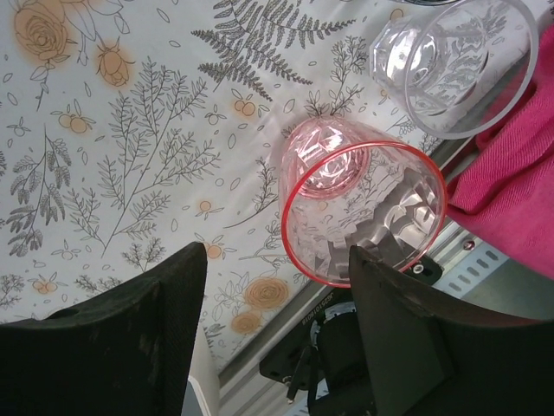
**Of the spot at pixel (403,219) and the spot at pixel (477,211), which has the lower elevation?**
the spot at pixel (477,211)

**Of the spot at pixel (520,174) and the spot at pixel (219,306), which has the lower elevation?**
the spot at pixel (219,306)

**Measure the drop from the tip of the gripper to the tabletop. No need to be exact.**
around 106 mm

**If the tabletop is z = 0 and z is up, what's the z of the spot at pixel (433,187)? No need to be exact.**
around 86 mm

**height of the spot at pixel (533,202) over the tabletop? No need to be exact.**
around 41 mm

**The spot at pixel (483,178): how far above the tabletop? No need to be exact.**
around 32 mm

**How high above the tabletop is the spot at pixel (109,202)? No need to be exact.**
around 0 mm

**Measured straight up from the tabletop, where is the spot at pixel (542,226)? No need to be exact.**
around 37 mm

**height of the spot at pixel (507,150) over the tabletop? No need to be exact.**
around 36 mm

